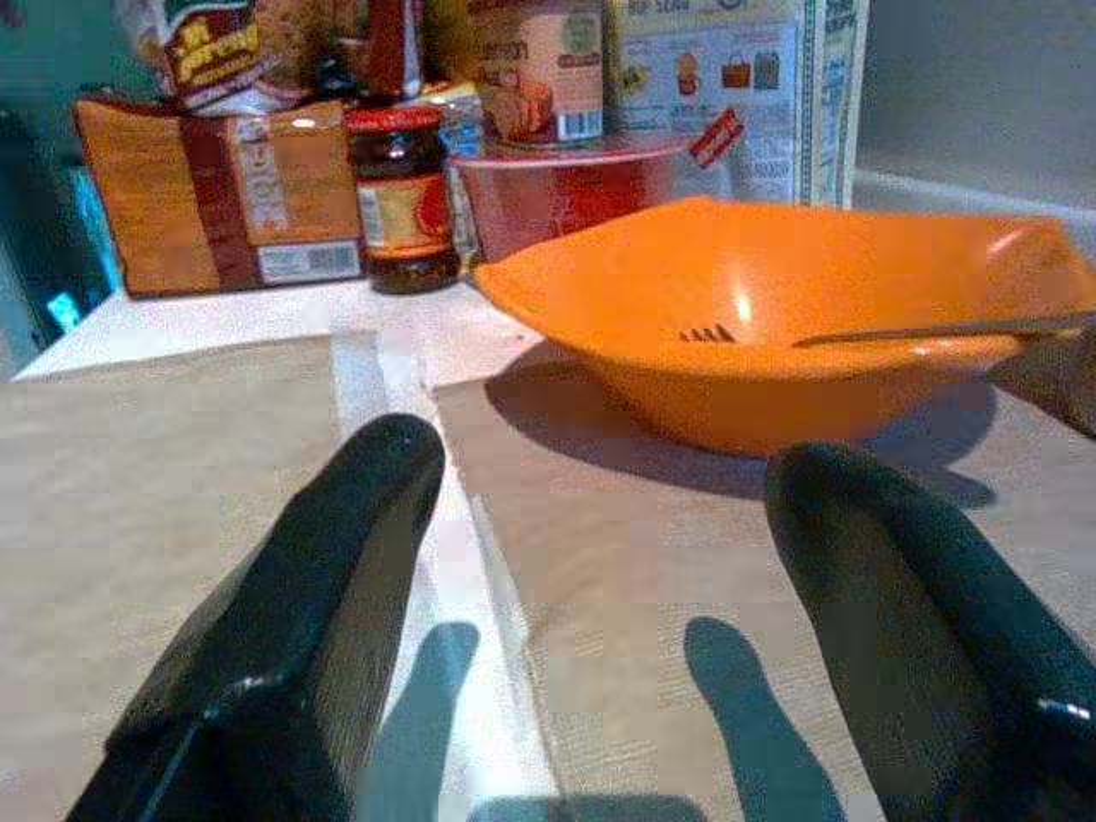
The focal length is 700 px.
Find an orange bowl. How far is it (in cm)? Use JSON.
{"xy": [788, 317], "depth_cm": 30.3}
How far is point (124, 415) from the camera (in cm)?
29.4
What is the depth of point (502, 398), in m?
0.289
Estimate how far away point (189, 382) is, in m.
0.322
